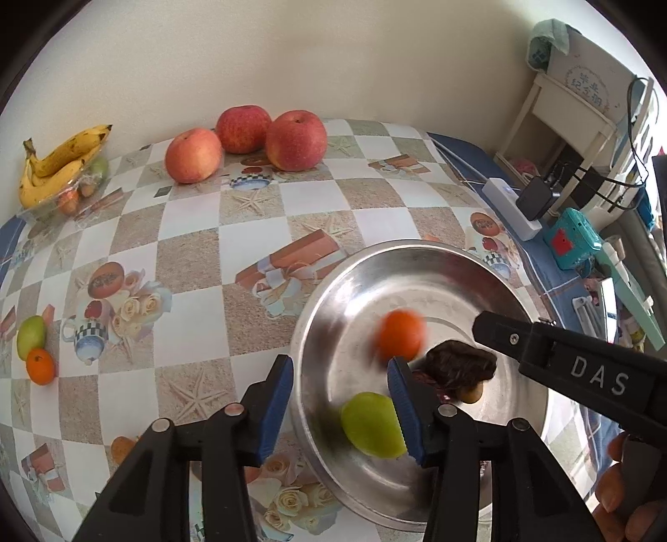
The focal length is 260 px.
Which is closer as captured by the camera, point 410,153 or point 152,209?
point 152,209

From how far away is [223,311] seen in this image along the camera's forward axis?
0.605 ft

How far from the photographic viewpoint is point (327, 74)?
0.299 metres

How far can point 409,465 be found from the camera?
14.9 centimetres

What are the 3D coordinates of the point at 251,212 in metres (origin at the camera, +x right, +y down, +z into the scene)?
(-0.083, -0.079, 0.230)

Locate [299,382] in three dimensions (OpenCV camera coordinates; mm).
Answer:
(-22, 52, 141)

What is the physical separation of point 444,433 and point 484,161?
540 millimetres

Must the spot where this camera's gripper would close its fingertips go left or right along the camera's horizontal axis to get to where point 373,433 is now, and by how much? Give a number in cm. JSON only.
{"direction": "right", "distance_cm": 2.1}

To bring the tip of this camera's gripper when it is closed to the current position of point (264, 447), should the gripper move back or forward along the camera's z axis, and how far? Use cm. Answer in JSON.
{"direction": "back", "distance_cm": 6.4}

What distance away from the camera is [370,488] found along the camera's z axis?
0.426 ft

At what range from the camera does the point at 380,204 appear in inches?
10.18

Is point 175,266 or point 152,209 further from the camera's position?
point 152,209

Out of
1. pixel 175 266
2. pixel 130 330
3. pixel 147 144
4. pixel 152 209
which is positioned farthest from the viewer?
pixel 147 144

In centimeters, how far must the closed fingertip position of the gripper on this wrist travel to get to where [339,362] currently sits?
5.2

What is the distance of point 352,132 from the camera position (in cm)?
34.5

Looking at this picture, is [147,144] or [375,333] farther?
[147,144]

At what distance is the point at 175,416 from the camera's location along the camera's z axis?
5.50 inches

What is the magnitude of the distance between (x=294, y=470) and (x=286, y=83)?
1.563 feet

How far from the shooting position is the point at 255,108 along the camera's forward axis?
25.5 centimetres

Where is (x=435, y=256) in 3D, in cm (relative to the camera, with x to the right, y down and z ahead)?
(8.6, -3.3, 21.4)

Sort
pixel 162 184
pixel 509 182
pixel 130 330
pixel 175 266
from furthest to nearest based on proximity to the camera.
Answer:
1. pixel 509 182
2. pixel 162 184
3. pixel 175 266
4. pixel 130 330

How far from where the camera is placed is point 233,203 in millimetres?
234

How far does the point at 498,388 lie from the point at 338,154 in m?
0.342

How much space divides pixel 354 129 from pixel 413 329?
1.102ft

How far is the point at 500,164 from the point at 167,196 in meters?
0.657

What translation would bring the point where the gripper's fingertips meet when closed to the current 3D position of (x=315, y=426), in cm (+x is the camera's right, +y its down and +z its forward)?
(-1.3, 4.4, 0.7)

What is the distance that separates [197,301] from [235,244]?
0.198 feet
